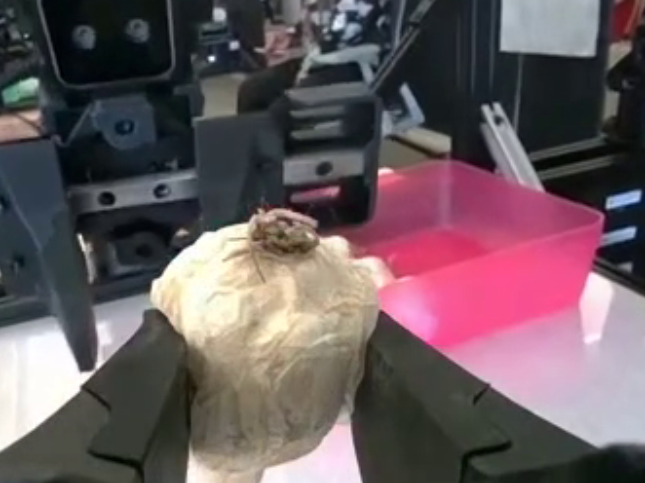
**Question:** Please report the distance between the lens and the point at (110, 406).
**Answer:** About 0.07 m.

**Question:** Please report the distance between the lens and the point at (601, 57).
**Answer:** About 2.53 m.

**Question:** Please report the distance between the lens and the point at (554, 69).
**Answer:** About 2.69 m.

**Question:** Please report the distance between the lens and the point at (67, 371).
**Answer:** About 0.45 m.

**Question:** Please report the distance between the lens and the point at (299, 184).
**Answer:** About 0.24 m.

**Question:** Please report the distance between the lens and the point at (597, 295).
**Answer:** About 0.52 m.

